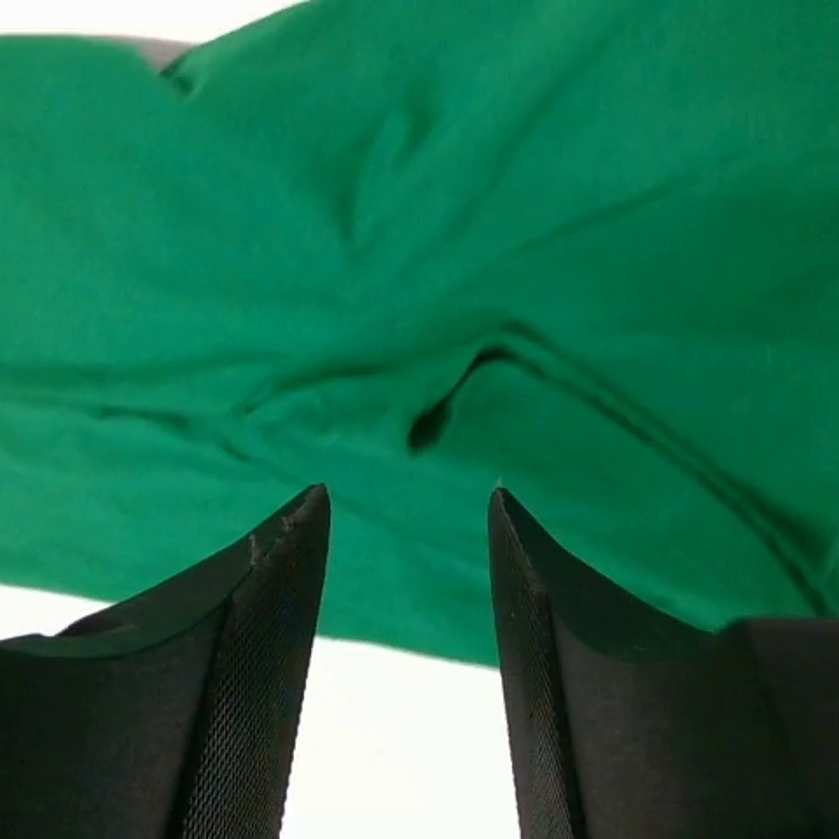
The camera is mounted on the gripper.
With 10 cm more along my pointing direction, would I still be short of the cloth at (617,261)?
no

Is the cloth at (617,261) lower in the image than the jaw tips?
No.

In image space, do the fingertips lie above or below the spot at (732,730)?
The fingertips appear above the spot at (732,730) in the 2D image.

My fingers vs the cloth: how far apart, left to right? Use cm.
Probably 5.4 cm to the right.

